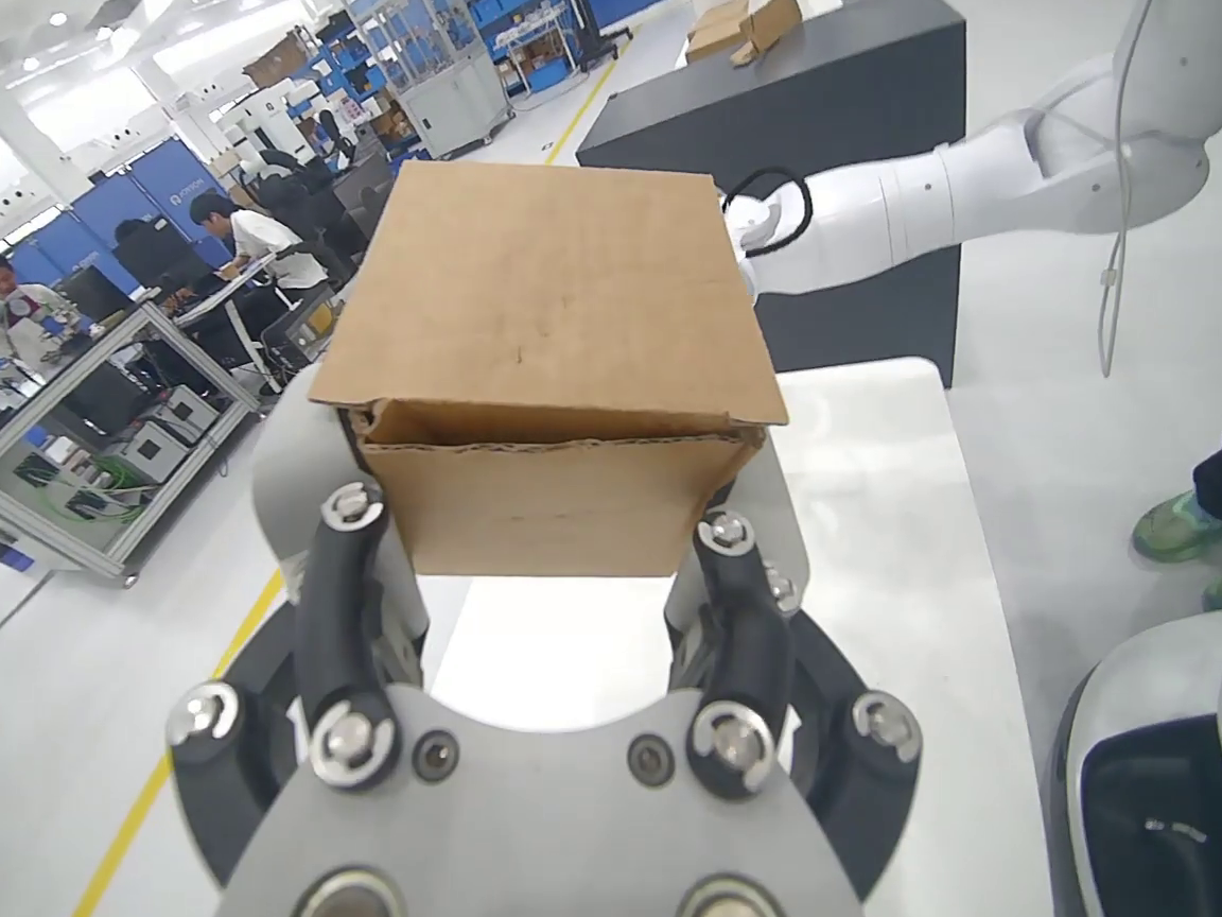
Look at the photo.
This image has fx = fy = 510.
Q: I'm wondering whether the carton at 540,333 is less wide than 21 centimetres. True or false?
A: True.
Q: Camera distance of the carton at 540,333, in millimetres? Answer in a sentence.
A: Relative to the camera, the carton at 540,333 sits at a depth of 98 millimetres.
